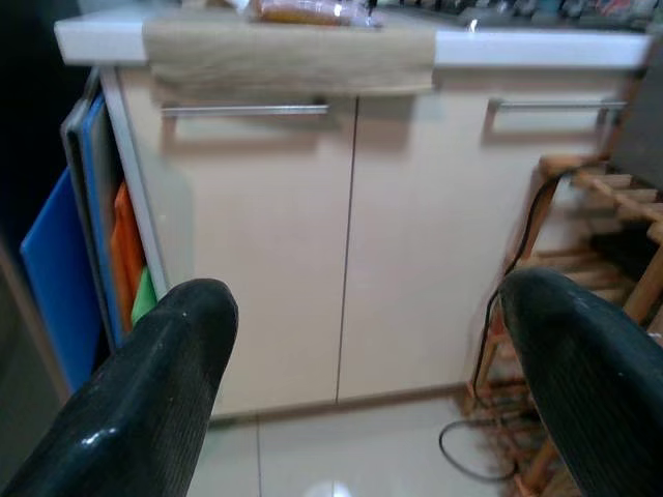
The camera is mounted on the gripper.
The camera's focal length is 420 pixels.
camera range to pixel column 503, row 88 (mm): 547
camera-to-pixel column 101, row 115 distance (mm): 466
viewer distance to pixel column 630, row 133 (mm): 597
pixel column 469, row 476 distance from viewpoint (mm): 846
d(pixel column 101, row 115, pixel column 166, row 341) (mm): 487
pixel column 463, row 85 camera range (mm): 534
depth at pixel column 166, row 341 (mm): 70
